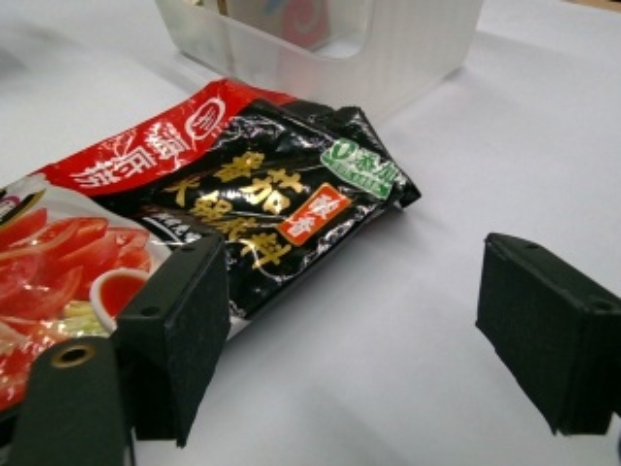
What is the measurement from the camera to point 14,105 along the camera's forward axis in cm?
32.2

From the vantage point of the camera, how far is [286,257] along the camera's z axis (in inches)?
6.46

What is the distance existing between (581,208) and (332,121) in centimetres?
13.0

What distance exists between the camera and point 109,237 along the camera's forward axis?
0.556 feet

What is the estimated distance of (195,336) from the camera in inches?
3.03

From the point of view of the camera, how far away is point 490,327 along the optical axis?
9.7 centimetres

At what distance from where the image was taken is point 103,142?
224mm

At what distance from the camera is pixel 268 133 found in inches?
8.19

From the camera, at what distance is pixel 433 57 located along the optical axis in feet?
0.840

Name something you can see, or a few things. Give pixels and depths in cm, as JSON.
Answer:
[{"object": "bin", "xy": [375, 49], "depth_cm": 21.2}, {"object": "packet", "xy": [200, 204], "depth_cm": 18.6}]

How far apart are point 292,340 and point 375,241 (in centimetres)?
6.3

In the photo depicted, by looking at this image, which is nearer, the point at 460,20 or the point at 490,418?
the point at 490,418

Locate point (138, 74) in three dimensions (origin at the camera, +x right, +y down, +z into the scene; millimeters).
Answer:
(-137, -127, 339)

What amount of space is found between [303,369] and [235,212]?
7.0 centimetres

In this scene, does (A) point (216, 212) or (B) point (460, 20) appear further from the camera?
(B) point (460, 20)

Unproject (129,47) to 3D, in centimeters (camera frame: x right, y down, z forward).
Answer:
(-16.1, -16.5, 37.6)

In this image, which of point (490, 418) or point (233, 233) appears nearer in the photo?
point (490, 418)
